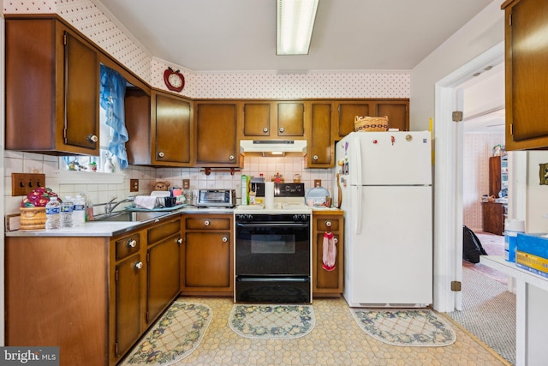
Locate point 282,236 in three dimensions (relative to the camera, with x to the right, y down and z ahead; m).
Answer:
(0.08, 0.51, 2.26)

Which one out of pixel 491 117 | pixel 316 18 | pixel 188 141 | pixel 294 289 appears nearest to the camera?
pixel 316 18

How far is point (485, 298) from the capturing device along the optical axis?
2332 millimetres

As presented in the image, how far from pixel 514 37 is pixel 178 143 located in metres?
2.65

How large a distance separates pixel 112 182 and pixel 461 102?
10.7 ft

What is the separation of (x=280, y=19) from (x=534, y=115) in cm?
156

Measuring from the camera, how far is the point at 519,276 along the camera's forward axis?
1.07m

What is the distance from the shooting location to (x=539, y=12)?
3.38 feet

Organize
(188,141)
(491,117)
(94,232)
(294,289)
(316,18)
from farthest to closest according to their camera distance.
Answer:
(491,117), (188,141), (294,289), (316,18), (94,232)

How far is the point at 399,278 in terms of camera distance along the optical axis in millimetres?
2109

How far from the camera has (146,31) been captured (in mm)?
1998

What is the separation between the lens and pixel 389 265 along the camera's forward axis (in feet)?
6.91

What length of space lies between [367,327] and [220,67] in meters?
2.88

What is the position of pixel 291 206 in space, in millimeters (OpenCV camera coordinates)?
(193, 255, 2600)

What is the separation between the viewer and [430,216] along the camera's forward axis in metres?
2.09

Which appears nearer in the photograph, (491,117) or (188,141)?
(188,141)

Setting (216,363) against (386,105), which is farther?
(386,105)

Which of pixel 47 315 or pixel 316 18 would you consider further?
pixel 316 18

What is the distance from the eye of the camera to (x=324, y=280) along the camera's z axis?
232cm

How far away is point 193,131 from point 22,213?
63.7 inches

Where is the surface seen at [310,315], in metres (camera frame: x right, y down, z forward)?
(0.32, 1.17, 2.09)

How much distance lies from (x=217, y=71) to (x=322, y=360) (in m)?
2.87

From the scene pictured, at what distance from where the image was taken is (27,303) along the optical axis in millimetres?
1340
